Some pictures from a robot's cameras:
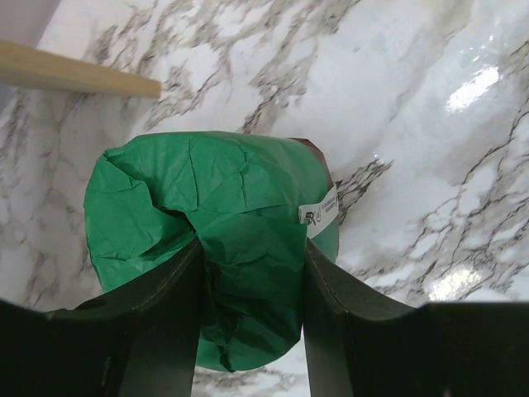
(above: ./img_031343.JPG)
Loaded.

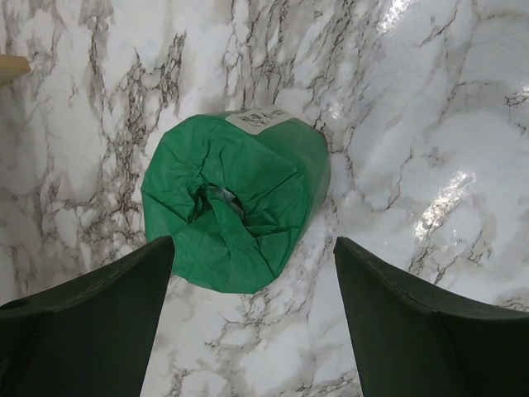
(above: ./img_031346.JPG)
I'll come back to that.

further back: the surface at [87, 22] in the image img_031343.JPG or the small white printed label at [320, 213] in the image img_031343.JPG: The surface at [87, 22] in the image img_031343.JPG.
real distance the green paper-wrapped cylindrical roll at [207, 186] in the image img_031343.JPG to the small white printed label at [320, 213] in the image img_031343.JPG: 2.5 inches.
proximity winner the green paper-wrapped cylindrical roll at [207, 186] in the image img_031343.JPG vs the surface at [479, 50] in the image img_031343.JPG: The green paper-wrapped cylindrical roll at [207, 186] in the image img_031343.JPG.
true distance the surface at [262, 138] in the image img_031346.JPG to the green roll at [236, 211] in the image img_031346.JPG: 1.8 inches.
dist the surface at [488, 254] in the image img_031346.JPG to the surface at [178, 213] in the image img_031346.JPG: 9.4 inches.
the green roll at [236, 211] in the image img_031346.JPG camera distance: 7.5 inches.
